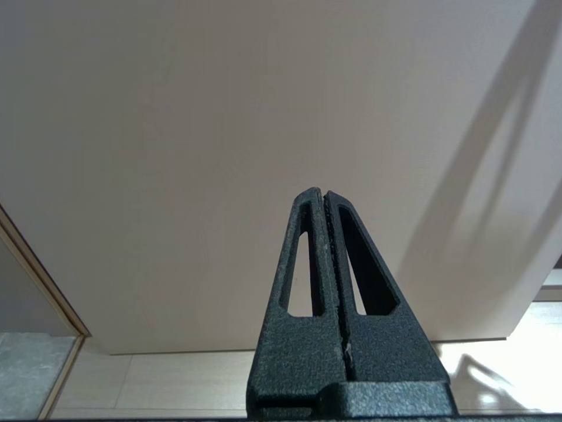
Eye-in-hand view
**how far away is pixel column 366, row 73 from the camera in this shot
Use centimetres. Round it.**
48 cm

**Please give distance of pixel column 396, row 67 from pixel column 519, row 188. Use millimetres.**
298 mm

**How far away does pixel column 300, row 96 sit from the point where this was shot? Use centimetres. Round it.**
50 cm

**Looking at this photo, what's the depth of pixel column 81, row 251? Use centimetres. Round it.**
68 cm

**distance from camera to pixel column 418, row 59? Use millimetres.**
465 mm

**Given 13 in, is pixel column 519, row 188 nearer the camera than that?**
no

